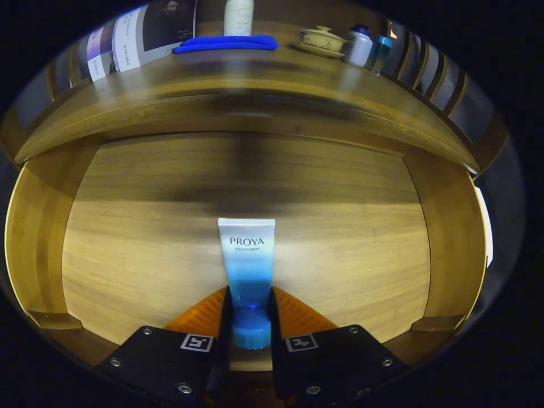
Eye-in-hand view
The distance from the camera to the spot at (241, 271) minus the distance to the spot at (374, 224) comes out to -55 mm.
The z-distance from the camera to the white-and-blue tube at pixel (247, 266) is 133 mm.
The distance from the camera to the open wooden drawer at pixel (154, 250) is 138 mm.
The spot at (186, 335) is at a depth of 63 mm.
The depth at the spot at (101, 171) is 154 mm.
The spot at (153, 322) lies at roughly 108 mm from the camera.
